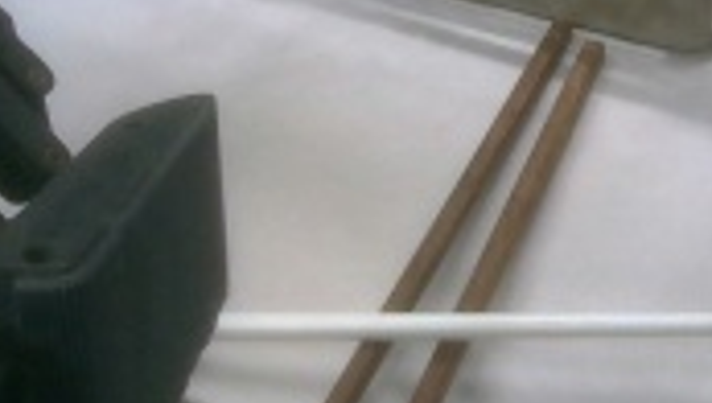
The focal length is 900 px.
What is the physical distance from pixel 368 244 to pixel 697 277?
0.09 metres

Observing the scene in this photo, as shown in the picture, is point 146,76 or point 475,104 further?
point 146,76

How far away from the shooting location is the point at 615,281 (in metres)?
0.22

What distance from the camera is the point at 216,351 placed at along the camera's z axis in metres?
0.24

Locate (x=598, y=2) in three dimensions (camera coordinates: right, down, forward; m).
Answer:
(0.078, -0.064, 0.276)

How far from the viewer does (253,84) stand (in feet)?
1.06

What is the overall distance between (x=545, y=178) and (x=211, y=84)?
5.48 inches

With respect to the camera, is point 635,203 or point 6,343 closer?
point 6,343

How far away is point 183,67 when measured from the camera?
342 mm

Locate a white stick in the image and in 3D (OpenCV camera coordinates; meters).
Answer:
(528, 322), at (0.042, 0.029, 0.218)

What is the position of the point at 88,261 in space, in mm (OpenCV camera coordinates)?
(-19, 4, 68)

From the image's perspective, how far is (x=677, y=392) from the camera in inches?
7.82

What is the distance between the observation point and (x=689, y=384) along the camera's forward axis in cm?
19.9

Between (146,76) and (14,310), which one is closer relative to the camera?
(14,310)

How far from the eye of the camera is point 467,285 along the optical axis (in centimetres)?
22.8

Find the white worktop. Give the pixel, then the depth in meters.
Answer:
[709, 170], 0.238 meters

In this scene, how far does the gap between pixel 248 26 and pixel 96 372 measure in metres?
0.29

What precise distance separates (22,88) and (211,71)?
0.364ft

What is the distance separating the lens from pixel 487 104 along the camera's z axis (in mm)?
282
